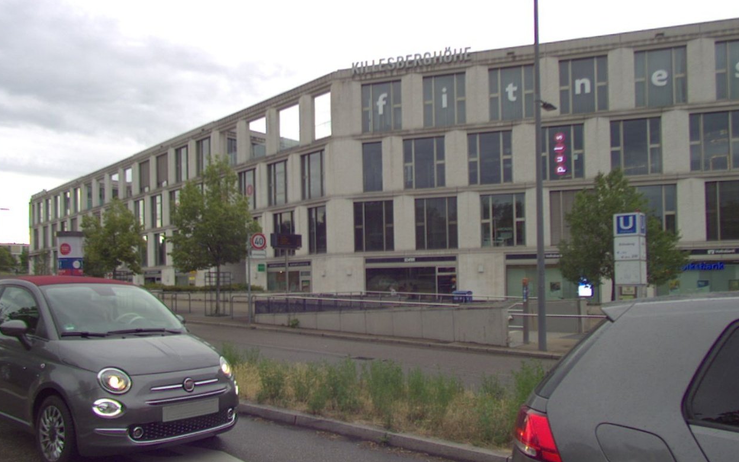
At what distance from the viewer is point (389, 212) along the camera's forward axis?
133 feet

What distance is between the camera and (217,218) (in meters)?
23.9

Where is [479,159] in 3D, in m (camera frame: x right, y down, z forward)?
(7.11, -4.50, 39.53)

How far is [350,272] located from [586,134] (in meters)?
16.9

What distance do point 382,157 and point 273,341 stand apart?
2523 cm

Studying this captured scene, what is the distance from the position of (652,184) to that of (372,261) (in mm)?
17389

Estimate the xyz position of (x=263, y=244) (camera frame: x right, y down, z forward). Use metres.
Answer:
(-3.87, 0.49, 21.26)

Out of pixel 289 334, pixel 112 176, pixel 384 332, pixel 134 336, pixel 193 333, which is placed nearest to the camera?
pixel 134 336

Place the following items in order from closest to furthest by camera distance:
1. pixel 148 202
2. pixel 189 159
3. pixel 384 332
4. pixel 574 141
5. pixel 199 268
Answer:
pixel 384 332
pixel 199 268
pixel 574 141
pixel 189 159
pixel 148 202

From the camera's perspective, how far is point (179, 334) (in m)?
5.25

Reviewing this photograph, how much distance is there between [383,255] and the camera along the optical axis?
131 ft

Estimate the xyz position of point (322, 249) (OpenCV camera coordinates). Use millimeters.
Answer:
(-3387, 1239, 42229)

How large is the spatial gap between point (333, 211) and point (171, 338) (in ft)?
118

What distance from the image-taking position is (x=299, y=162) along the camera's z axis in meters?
44.1

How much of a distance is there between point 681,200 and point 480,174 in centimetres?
1156

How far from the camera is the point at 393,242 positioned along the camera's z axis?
131 ft

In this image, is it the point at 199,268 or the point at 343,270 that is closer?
the point at 199,268

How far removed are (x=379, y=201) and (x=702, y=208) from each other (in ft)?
62.2

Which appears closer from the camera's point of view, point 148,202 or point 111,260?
point 111,260

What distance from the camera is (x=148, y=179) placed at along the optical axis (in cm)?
6231

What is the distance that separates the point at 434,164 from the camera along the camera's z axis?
3991 centimetres

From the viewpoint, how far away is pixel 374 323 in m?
17.6

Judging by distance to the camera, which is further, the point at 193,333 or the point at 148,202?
the point at 148,202
